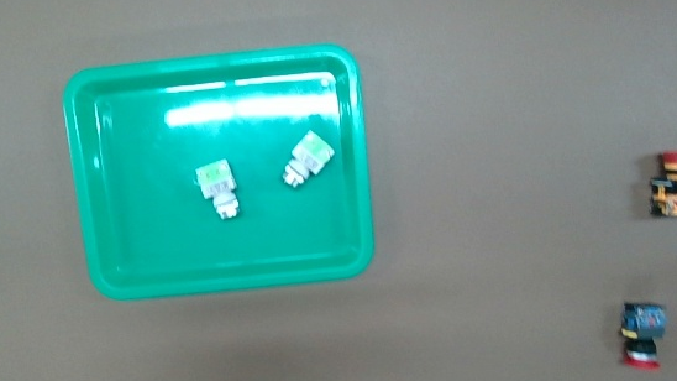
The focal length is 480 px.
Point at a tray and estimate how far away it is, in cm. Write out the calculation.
Position in the image: (146, 123)
Edges: (75, 187), (365, 158)
Size in the image = √((365 − 75)² + (187 − 158)²) = 291 px
Actual size ≈ 33.0 cm
Depth = focal length × actual size / size in the image = 480 × 33.0 / 291 = 54.4 cm
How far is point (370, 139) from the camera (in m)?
0.56
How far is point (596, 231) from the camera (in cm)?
57.8
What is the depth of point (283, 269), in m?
0.56
